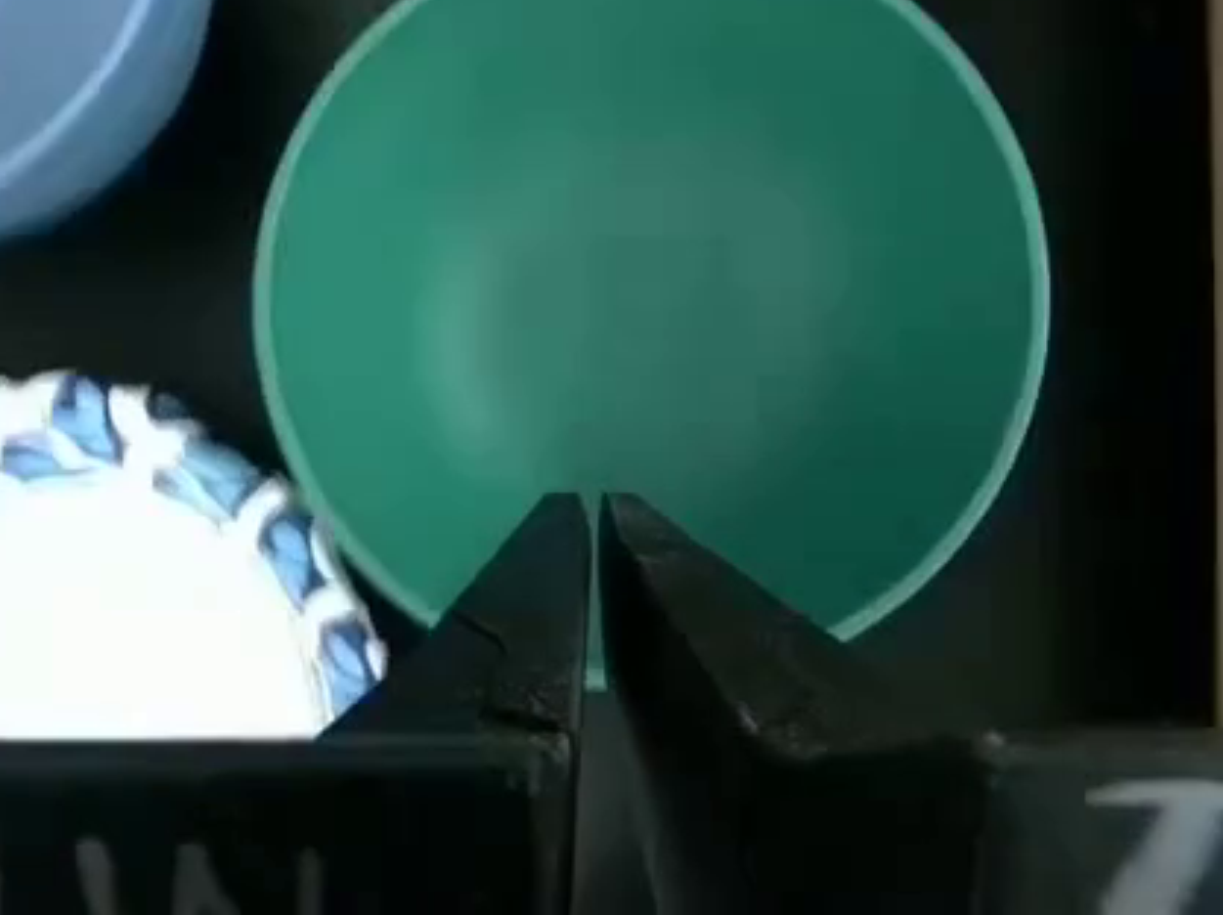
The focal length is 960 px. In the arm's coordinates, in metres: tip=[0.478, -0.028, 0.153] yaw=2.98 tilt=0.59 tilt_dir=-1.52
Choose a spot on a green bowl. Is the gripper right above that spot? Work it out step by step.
Green bowl: at (655, 271)
Spot straight below the gripper: (644, 574)
Error right in the picture ≈ 0.006 m
Error up in the picture ≈ 0.076 m
Picture right, in the arm's axes = (cos(yaw), sin(yaw)) = (cos(2.98), sin(2.98)) = (-0.987, 0.161)
Picture up, in the arm's axes = (-sin(yaw), cos(yaw)) = (-0.161, -0.987)
Move = error right * picture right + error up * picture up = 0.006 * (-0.987, 0.161) + 0.076 * (-0.161, -0.987) = (-0.018, -0.074) m
Target = tip + move = (0.478, -0.028) + (-0.018, -0.074) = (0.460, -0.102) m
Length of the move = sqrt((-0.018)^2 + (-0.074)^2) = 0.076 m
Lined up (within 0.02 m)? 0.076 >= 0.02, so no
